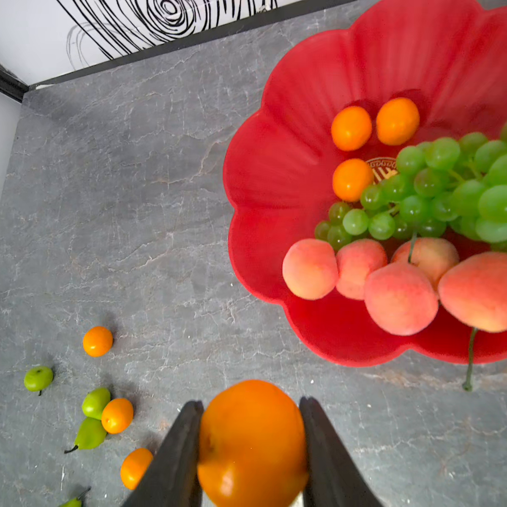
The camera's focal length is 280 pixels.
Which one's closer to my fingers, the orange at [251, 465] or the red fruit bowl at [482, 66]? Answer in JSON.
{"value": "orange"}
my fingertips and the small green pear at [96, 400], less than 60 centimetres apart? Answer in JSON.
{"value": true}
